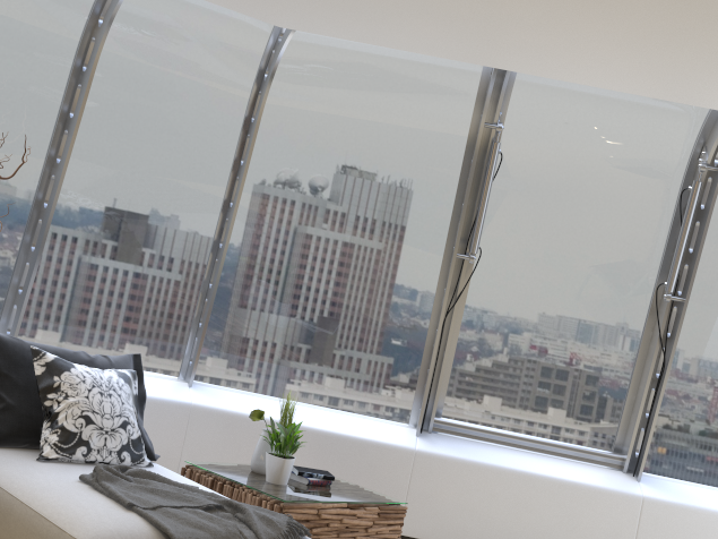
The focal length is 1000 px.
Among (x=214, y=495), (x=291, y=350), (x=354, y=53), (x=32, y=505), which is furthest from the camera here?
(x=291, y=350)

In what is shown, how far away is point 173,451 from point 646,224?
139 inches

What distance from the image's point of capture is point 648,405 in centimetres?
693

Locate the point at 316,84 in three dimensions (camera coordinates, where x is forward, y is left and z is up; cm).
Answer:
(673, 29, 123)

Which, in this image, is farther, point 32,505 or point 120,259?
point 120,259

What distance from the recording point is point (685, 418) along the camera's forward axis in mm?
7011

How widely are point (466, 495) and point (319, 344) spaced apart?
1.48 m

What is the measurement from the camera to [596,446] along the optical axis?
7118 mm

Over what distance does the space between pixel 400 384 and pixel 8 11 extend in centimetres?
354

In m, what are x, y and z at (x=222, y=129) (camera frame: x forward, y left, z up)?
(6.80, 0.92, 0.94)

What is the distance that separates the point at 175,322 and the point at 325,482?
1.97 meters

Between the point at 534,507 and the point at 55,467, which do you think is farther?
the point at 534,507

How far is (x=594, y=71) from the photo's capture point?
5.24m

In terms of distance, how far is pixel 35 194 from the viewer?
6.44 m

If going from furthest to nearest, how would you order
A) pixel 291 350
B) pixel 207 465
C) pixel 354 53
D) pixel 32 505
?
pixel 291 350 > pixel 354 53 > pixel 207 465 > pixel 32 505

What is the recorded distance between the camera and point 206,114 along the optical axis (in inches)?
265

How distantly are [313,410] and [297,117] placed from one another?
6.65 feet

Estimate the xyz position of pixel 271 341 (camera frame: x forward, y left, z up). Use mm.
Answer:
(7189, 623, -515)

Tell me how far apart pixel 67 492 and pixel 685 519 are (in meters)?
4.23

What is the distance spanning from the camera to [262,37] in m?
6.53

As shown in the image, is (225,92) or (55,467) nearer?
(55,467)

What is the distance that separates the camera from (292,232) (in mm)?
7003

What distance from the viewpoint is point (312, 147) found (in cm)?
686
